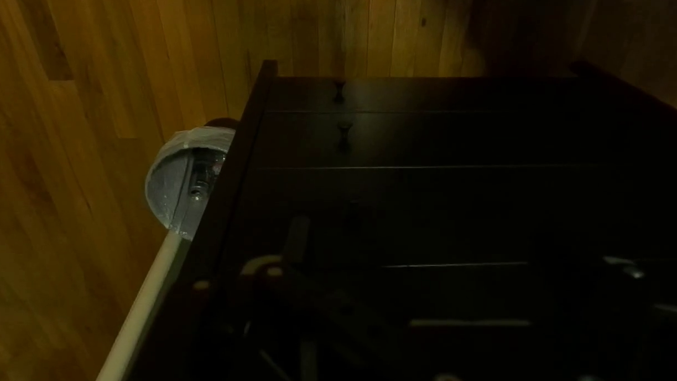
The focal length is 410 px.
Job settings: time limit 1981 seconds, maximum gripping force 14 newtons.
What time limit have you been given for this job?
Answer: My time limit for this job is 1981 seconds.
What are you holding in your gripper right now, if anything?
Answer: I can't see anything held in my gripper, though the area around it is very dark.
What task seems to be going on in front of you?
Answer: Possibly opening or closing a drawer
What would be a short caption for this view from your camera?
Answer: Dark furniture on a wooden floor
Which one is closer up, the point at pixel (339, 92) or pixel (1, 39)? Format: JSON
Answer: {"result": "point at pixel (339, 92)"}
